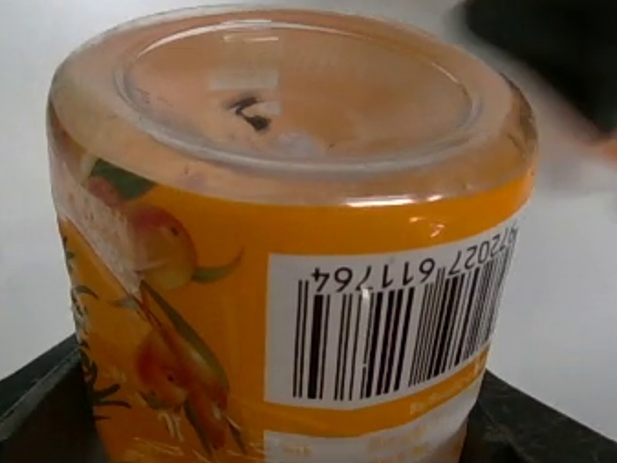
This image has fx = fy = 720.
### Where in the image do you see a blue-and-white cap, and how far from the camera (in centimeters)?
no blue-and-white cap visible

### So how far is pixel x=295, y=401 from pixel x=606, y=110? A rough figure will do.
around 18 cm

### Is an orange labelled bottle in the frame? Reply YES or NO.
YES

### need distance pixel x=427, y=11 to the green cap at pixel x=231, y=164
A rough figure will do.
no green cap in view

